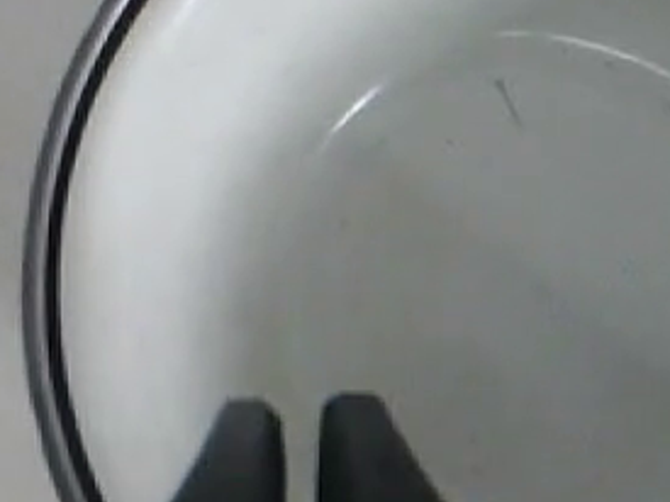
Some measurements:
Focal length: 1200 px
Input: How long would a straight line from the surface at (629, 257) to the surface at (169, 201) be?
Output: My estimate is 8.3 cm.
Input: How long would a straight line from the surface at (105, 320) to the surface at (668, 88) be?
Output: My estimate is 10.4 cm.
Input: How long would a straight line from the surface at (571, 252) to the surface at (371, 174) be?
Output: My estimate is 3.8 cm.
